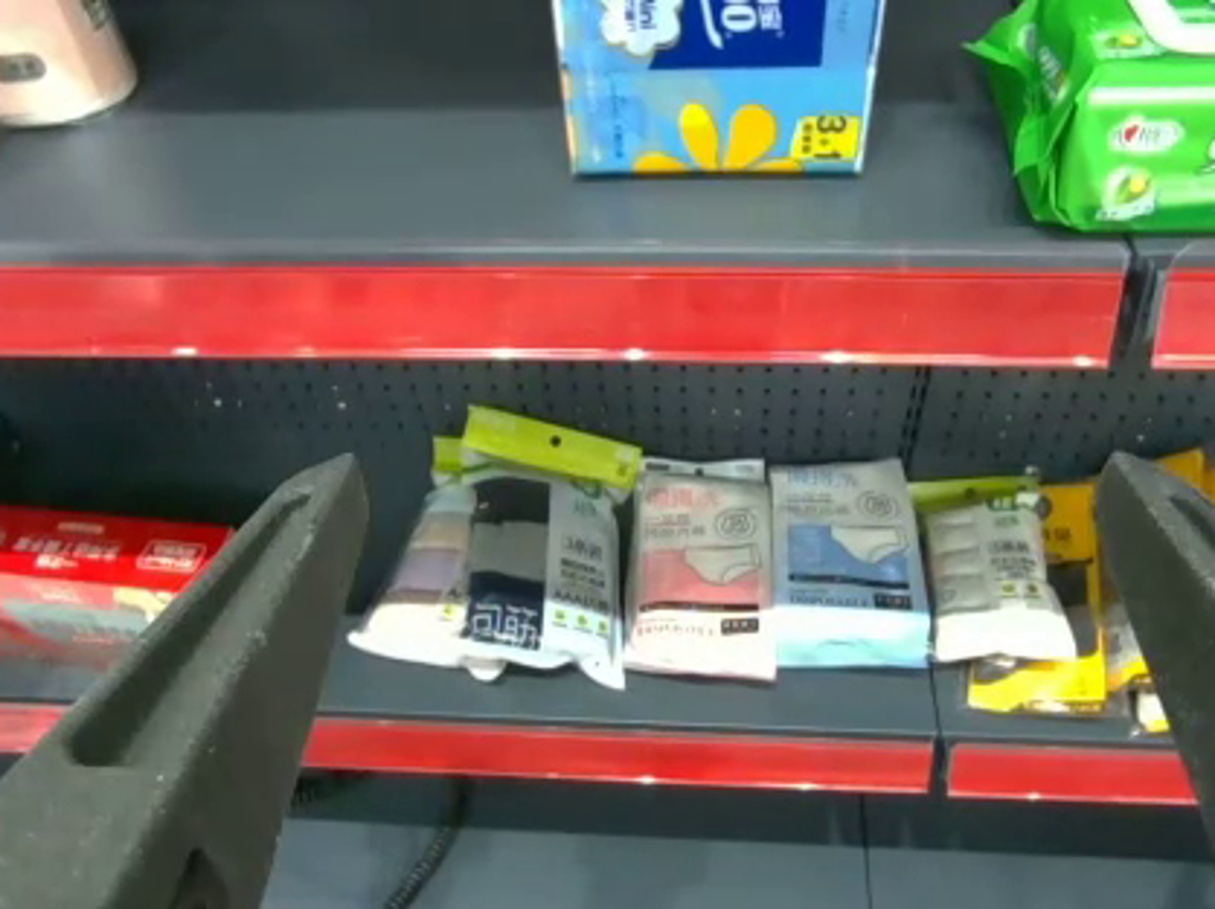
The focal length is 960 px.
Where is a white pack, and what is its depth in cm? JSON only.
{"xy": [701, 503], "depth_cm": 82.1}
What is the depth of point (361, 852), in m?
1.073
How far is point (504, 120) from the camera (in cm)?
49.3
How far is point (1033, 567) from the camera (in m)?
0.777
